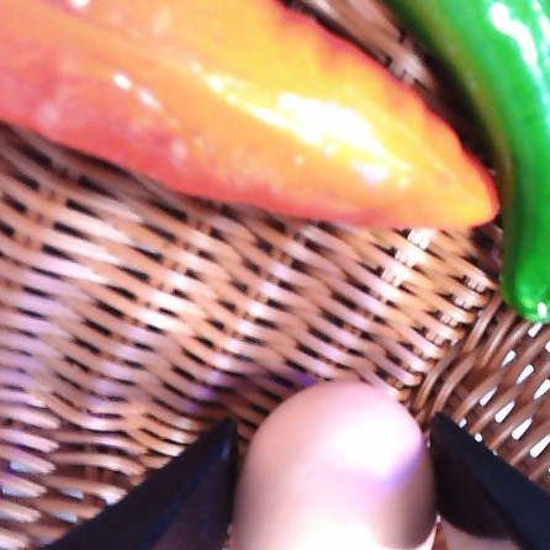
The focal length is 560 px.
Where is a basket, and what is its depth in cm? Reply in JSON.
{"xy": [119, 313], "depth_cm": 12.1}
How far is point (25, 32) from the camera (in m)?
0.067
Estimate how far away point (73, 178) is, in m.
0.106
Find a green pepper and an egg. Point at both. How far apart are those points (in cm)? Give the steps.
Green pepper: pixel (511, 52), depth ≈ 8.4 cm
Egg: pixel (334, 512), depth ≈ 9.4 cm
Offset in the image plane ≈ 7.7 cm
Depth offset = 9.4 − 8.4 = 1.0 cm
Straight-line distance = √(offset in the image plane² + depth offset²) = √(7.7² + 1.0²) = 7.8 cm
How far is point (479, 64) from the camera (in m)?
0.086
